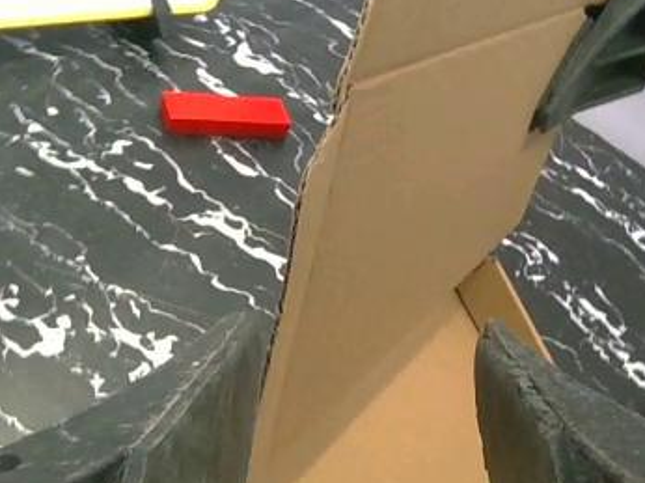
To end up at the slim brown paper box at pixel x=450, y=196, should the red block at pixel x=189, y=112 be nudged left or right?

Right

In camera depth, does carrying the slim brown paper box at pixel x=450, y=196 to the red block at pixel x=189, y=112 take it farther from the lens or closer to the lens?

Farther

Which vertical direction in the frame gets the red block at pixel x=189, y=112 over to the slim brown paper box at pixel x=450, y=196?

Down

